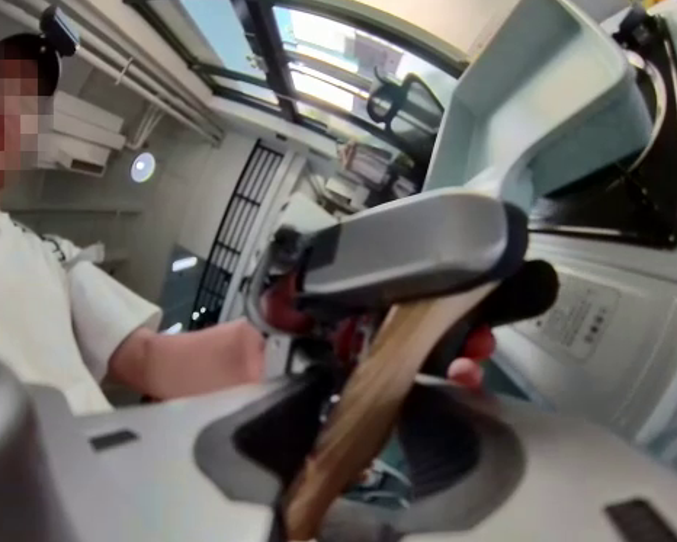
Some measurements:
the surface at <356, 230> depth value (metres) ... 0.080
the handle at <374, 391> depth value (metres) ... 0.076
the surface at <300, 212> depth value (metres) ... 0.132
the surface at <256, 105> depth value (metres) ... 3.397
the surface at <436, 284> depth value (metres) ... 0.059
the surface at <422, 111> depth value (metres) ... 0.720
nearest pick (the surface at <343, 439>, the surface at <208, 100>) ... surface at <343, 439>
